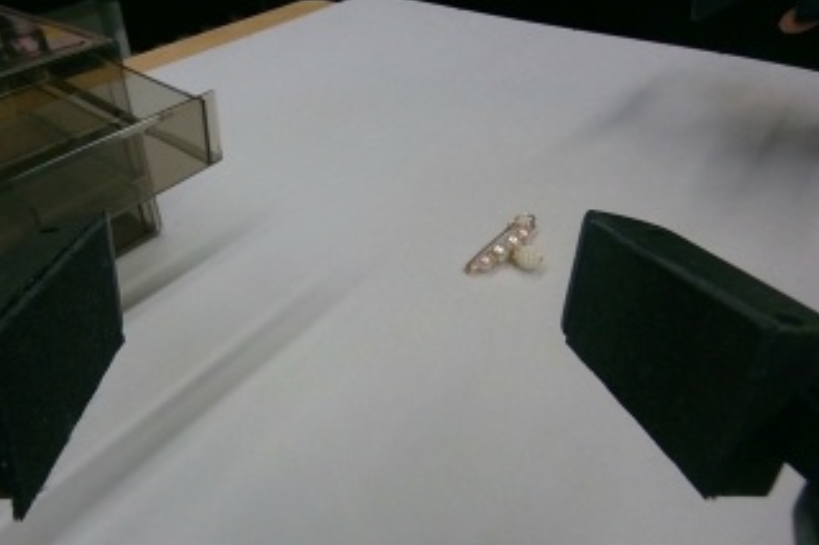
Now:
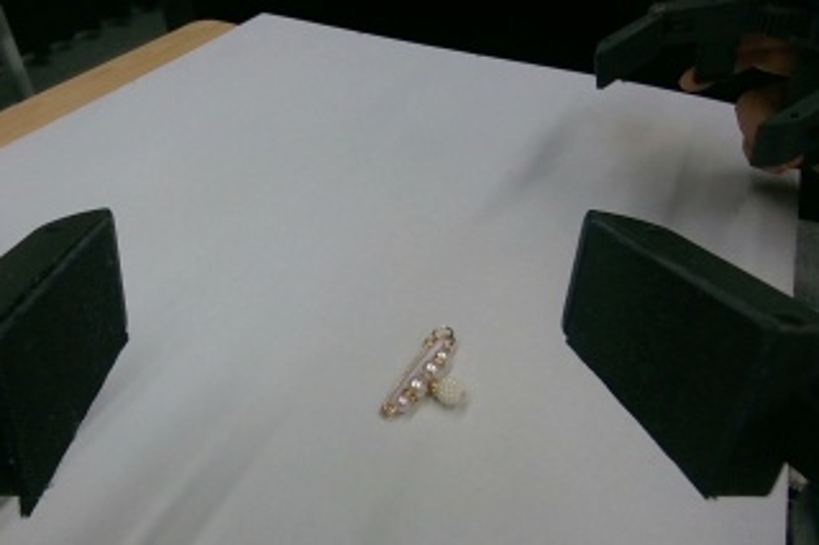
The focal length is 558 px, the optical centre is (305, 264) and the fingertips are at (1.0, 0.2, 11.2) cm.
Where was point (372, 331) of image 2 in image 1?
[459, 214]
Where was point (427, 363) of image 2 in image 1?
[509, 236]
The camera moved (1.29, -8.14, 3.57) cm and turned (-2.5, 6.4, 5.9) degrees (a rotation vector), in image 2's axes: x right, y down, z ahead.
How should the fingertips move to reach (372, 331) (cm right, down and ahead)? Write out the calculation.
In image 1: (459, 214)
Lens distortion: small
Corrected for the turn = (459, 214) rotated by (2.5, -6.4, -5.9) degrees = (387, 179)
Disparity in y = 179 - 331 = -152 px
Pixels from centre = 179 - 264 = -85 px
Depth = (focal length · move down - pixels from centre · move ahead) / disparity = (558 · (-8.14) - (-85) · 3.57) / (-152) = (-4542.12 - (-303.45)) / (-152) = -4238.67 / (-152) = 27.9 cm
Right of the camera = (x - centre x) · depth / focal length = (372 - 305) · 27.9 / 558 = 3.4 cm
Down from the camera = (y - centre y) · depth / focal length = (331 - 264) · 27.9 / 558 = 3.4 cm
Offset = (right, down, depth) - fingertips = (3.4, 3.4, 27.9) - (1.0, 0.2, 11.2) = (2.4, 3.2, 16.7) cm
Would the fingertips close on that exact spot? no
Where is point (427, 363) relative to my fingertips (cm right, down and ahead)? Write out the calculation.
In image 1: (509, 236)
Lens distortion: small
Corrected for the turn = (509, 236) rotated by (2.5, -6.4, -5.9) degrees = (437, 196)
Disparity in y = 196 - 363 = -167 px
Pixels from centre = 196 - 264 = -68 px
Depth = (focal length · move down - pixels from centre · move ahead) / disparity = (558 · (-8.14) - (-68) · 3.57) / (-167) = (-4542.12 - (-242.76)) / (-167) = -4299.36 / (-167) = 25.7 cm
Right of the camera = (x - centre x) · depth / focal length = (427 - 305) · 25.7 / 558 = 5.6 cm
Down from the camera = (y - centre y) · depth / focal length = (363 - 264) · 25.7 / 558 = 4.6 cm
Offset = (right, down, depth) - fingertips = (5.6, 4.6, 25.7) - (1.0, 0.2, 11.2) = (4.6, 4.4, 14.5) cm
Would the fingertips close on that exact spot? no
